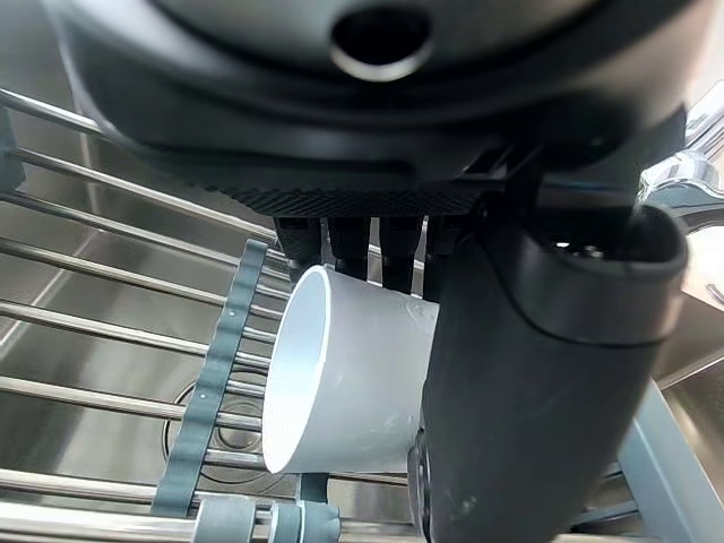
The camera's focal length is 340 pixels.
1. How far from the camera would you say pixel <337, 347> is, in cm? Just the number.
9.6
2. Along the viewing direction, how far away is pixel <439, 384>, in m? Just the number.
0.075
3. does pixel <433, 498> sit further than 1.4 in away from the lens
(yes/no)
Yes.
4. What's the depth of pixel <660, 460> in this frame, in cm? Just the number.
15.4
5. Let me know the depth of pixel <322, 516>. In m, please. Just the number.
0.109
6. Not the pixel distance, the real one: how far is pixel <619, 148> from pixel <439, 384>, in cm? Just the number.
5.3
